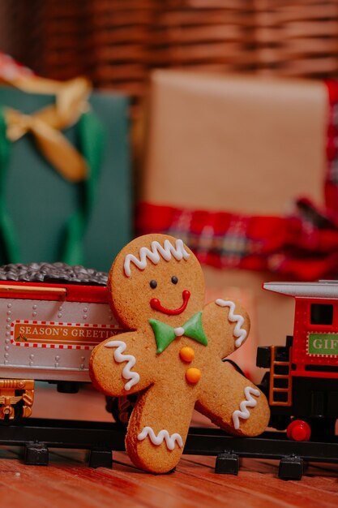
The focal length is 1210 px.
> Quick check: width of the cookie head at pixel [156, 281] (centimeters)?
4.9 centimeters
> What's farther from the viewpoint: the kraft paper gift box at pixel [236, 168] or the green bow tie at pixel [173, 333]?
The kraft paper gift box
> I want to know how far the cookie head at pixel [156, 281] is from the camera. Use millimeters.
627 millimeters
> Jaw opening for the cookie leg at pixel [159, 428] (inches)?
1.2 inches
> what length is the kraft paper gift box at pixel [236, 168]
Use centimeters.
23.4 centimeters
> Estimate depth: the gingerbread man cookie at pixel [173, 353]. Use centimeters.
62.7 centimeters
